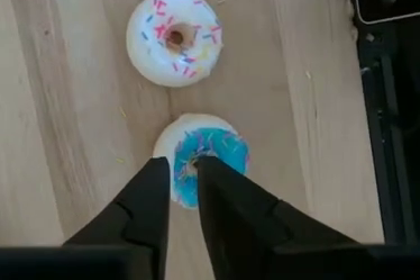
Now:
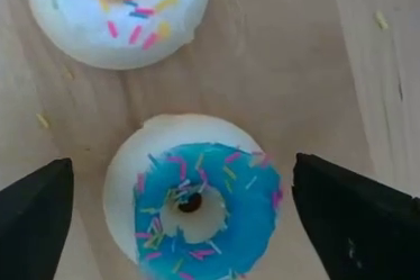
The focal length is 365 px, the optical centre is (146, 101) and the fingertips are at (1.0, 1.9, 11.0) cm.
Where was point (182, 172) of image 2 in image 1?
[200, 142]
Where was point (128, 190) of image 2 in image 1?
[171, 150]
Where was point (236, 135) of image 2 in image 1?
[227, 126]
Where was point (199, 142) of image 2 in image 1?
[210, 127]
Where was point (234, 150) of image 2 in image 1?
[228, 132]
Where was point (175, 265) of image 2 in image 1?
[192, 190]
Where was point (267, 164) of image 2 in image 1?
[243, 141]
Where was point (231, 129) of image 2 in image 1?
[225, 123]
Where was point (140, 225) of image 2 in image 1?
[177, 168]
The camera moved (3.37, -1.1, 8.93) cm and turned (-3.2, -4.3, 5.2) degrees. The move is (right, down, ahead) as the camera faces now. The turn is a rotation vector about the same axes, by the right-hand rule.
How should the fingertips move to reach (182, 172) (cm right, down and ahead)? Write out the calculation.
Same point in image 1: (200, 142)
Lens distortion: small
With the camera's turn undone = (200, 142) rotated by (3.2, 4.3, -5.2) degrees = (231, 116)
Shift in y = 116 - 172 = -56 px
Pixels from centre = 116 - 101 = 15 px
Depth = (focal length · move down - pixels from centre · move ahead) / shift = (365 · (-1.1) - 15 · 8.93) / (-56) = (-401.5 - 133.95) / (-56) = -535.45 / (-56) = 9.6 cm
Right of the camera = (x - centre x) · depth / focal length = (182 - 146) · 9.6 / 365 = 0.9 cm
Down from the camera = (y - centre y) · depth / focal length = (172 - 101) · 9.6 / 365 = 1.9 cm
Offset = (right, down, depth) - fingertips = (0.9, 1.9, 9.6) - (1.0, 1.9, 11.0) = (-0.1, 0.0, -1.4) cm
Between the fingers? yes
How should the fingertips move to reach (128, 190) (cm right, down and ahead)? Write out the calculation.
Same point in image 1: (171, 150)
Lens distortion: small
With the camera's turn undone = (171, 150) rotated by (3.2, 4.3, -5.2) degrees = (202, 126)
Shift in x = 202 - 128 = 74 px
Pixels from centre = 202 - 146 = 56 px
Depth = (focal length · move right - pixels from centre · move ahead) / shift = (365 · 3.37 - 56 · 8.93) / 74 = (1230.05 - 500.08) / 74 = 729.97 / 74 = 9.9 cm
Right of the camera = (x - centre x) · depth / focal length = (128 - 146) · 9.9 / 365 = -0.5 cm
Down from the camera = (y - centre y) · depth / focal length = (190 - 101) · 9.9 / 365 = 2.4 cm
Offset = (right, down, depth) - fingertips = (-0.5, 2.4, 9.9) - (1.0, 1.9, 11.0) = (-1.5, 0.5, -1.1) cm
Between the fingers? yes
